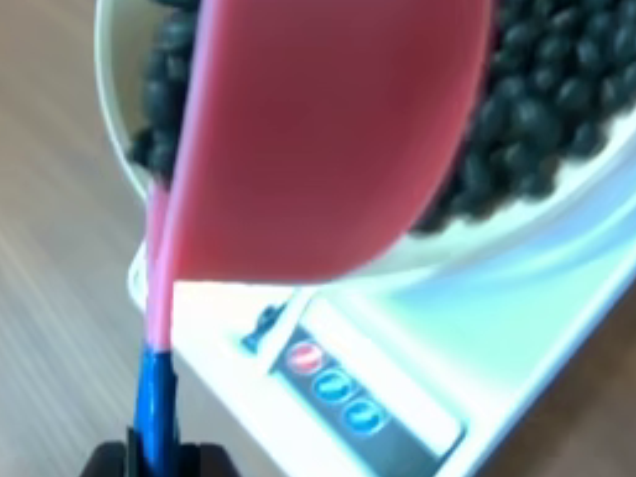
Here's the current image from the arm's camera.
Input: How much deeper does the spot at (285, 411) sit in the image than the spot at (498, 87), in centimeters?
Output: 6.8 centimetres.
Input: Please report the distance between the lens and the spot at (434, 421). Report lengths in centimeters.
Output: Approximately 25.9 centimetres.
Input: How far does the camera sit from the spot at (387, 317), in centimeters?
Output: Maybe 26.8 centimetres.
